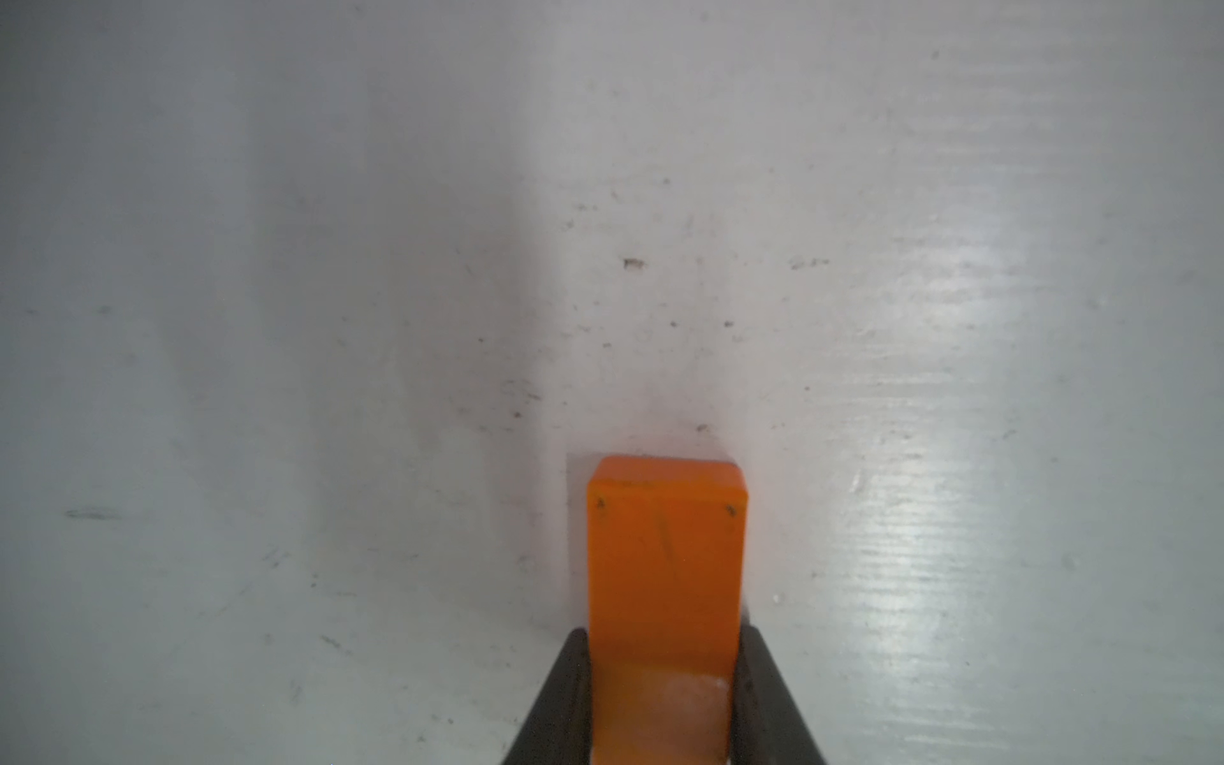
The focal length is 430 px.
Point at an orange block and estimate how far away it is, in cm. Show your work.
Position in the image: (643, 710)
Opposite edges: (590, 610), (739, 610)
Size in pixels = 739 - 590 = 149 px
Real size ~ 2.6 cm
Depth = focal length * real size / size in pixels = 430 * 2.6 / 149 = 7.5 cm
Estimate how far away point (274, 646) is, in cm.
10.1
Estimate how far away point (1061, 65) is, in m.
0.061
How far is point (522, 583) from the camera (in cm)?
9.0
